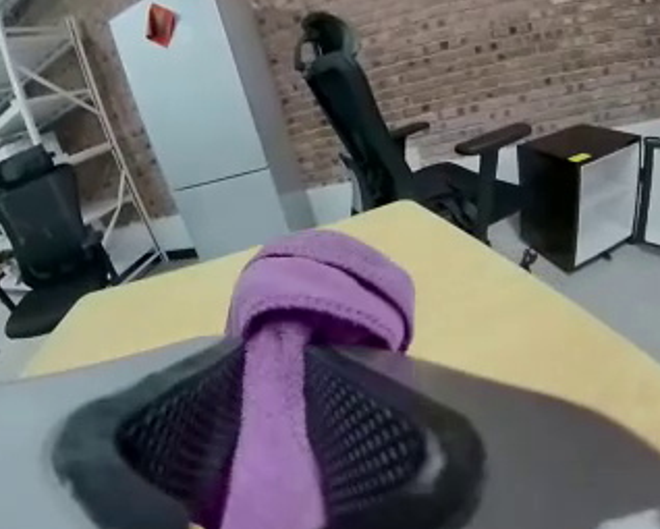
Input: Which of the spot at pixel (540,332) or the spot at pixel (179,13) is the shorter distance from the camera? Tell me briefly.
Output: Looks like the spot at pixel (540,332).
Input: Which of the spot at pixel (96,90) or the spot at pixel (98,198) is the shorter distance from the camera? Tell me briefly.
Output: Looks like the spot at pixel (96,90).
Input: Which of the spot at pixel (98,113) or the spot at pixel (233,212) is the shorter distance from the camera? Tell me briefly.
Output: Looks like the spot at pixel (233,212).
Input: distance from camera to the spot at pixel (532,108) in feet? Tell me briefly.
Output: Estimated at 4.6 feet.
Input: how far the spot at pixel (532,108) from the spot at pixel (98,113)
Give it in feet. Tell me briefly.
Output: Roughly 8.7 feet in a straight line.
